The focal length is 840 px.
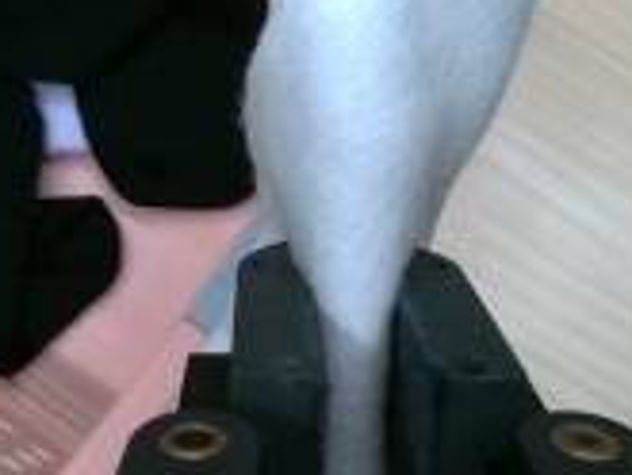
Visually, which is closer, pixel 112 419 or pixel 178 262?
pixel 112 419

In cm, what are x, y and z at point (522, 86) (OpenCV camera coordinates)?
(7.6, -5.5, 31.1)

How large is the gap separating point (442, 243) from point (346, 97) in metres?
0.22

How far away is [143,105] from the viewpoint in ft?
0.94

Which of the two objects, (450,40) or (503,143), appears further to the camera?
(503,143)

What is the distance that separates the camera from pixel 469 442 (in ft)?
0.24

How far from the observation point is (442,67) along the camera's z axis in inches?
3.15

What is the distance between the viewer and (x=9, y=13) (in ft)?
0.90

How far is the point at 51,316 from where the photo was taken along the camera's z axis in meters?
0.27

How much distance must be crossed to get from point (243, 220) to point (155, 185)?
33mm

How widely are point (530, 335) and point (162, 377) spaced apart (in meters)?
0.14

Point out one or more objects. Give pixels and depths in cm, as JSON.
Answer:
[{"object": "white sock", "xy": [400, 51], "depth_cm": 7.8}]

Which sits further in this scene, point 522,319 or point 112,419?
point 522,319

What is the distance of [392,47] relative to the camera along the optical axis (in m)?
0.08

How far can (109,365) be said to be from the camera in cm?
27.7

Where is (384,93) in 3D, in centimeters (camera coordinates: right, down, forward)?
(0.6, -1.3, 7.8)

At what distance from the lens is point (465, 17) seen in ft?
0.26

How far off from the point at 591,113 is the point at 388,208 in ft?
0.83
